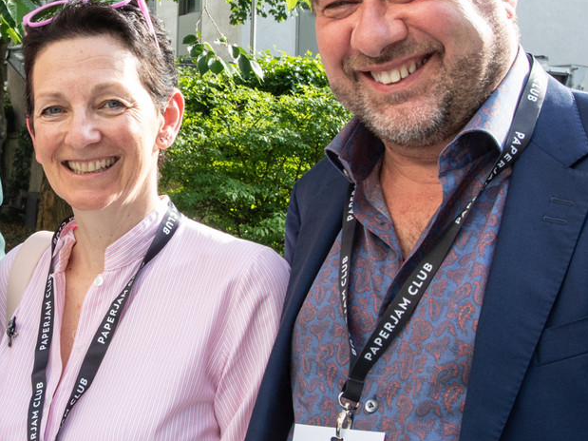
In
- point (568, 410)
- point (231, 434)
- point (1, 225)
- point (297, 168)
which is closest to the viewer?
point (568, 410)

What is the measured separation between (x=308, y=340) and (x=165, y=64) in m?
0.82

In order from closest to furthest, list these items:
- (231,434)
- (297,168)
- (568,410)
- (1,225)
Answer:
1. (568,410)
2. (231,434)
3. (297,168)
4. (1,225)

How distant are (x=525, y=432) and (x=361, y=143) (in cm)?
78

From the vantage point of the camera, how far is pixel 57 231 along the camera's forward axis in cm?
247

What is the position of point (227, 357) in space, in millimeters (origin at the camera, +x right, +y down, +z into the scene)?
(-144, 296, 2079)

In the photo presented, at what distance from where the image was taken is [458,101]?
1973 mm

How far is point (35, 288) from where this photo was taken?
2347 millimetres

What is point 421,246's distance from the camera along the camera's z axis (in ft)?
6.25

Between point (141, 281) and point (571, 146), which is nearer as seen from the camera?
point (571, 146)

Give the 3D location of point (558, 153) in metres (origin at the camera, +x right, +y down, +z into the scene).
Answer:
(0.48, -0.12, 1.85)

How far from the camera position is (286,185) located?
9.00 m

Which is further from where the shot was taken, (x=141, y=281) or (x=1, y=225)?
(x=1, y=225)

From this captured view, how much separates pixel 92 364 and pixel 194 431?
27 centimetres

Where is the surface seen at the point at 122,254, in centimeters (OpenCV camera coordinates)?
(-40, 8, 224)

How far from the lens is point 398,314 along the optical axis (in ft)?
6.14

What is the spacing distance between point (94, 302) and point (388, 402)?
76 centimetres

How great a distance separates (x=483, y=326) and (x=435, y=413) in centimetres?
19

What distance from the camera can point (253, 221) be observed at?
354 inches

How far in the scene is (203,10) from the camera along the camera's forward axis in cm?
752

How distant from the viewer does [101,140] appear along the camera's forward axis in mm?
2192

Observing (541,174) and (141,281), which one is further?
(141,281)

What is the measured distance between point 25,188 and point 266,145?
10.4 metres
